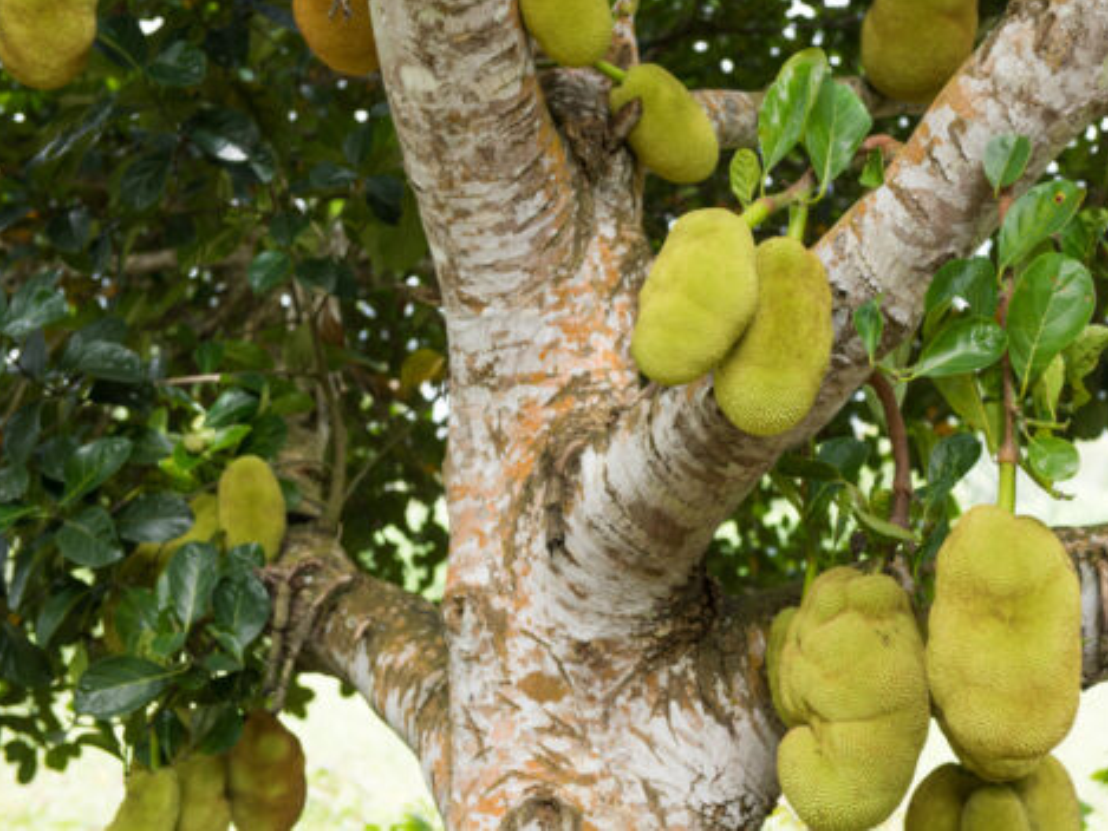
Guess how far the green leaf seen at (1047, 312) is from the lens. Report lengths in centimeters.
285.1 centimeters
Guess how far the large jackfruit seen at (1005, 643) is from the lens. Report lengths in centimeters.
277.4 centimeters
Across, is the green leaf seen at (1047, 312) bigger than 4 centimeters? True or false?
true
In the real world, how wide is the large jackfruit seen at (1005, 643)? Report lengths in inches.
7.4 inches
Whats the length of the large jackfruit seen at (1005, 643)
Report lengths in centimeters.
33.4 centimeters
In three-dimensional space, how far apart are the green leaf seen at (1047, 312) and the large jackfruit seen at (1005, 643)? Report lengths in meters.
0.421 meters
